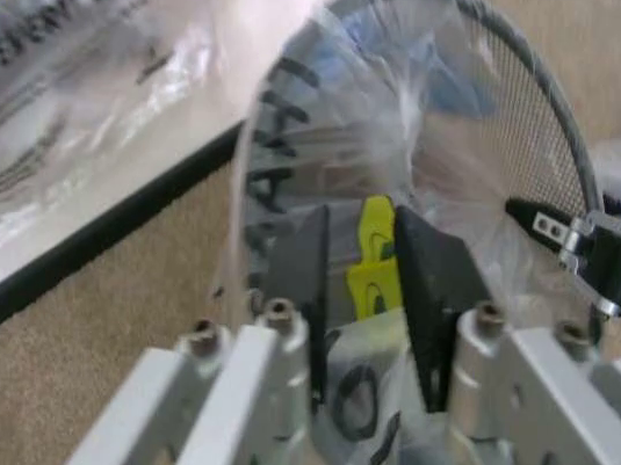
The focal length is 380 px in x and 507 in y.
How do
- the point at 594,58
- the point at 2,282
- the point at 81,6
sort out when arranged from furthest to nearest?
the point at 594,58
the point at 2,282
the point at 81,6

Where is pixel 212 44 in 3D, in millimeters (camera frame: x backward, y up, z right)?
(-425, 157, -107)

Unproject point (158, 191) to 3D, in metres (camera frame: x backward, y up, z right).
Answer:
(-0.559, 0.044, -0.219)

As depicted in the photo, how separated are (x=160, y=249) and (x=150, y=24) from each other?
0.266 meters

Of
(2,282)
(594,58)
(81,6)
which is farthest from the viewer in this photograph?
(594,58)

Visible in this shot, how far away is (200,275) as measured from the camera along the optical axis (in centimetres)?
55.8

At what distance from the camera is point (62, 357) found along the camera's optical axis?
0.505m

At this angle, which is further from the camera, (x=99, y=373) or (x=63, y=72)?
(x=99, y=373)

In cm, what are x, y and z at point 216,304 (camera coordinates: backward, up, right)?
(-54.3, -7.6, -13.1)

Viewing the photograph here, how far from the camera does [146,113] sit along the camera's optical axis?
39.9cm

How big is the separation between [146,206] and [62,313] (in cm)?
15.1

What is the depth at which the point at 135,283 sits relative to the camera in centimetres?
54.7

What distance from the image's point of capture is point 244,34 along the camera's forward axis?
0.489 meters

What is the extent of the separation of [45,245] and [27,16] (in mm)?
268

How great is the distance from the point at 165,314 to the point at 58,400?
14.3cm

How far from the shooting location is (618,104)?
2.360 feet

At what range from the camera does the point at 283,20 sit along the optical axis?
522 mm

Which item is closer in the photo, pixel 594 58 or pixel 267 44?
pixel 267 44

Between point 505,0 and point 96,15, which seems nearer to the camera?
point 96,15

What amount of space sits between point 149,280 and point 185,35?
0.272 m

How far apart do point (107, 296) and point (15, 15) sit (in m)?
0.320

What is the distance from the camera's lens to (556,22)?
2.622 feet

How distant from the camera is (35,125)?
0.318 meters
